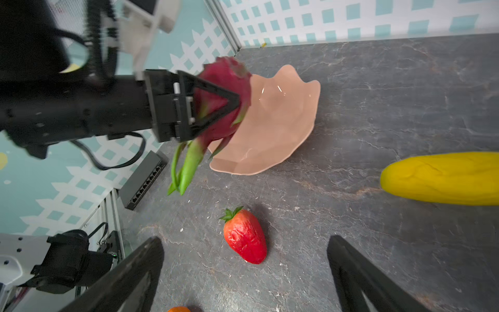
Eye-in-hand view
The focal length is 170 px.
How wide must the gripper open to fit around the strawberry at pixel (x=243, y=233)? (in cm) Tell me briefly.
For the strawberry at pixel (x=243, y=233), the width is 5.5 cm.

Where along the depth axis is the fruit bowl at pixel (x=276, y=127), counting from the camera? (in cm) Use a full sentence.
Relative to the camera, the fruit bowl at pixel (x=276, y=127) sits at a depth of 38.1 cm.

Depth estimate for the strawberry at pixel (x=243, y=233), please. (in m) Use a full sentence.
The camera is separated from the strawberry at pixel (x=243, y=233) by 0.259 m.

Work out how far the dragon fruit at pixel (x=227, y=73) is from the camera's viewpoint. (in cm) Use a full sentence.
The range from the camera to the dragon fruit at pixel (x=227, y=73) is 22.3 cm.

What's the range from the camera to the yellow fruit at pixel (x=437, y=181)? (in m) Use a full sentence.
The yellow fruit at pixel (x=437, y=181) is at a depth of 0.179 m.

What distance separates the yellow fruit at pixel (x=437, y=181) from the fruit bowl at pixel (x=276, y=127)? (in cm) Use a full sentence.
Taking depth into account, the yellow fruit at pixel (x=437, y=181) and the fruit bowl at pixel (x=276, y=127) are 25.2 cm apart.

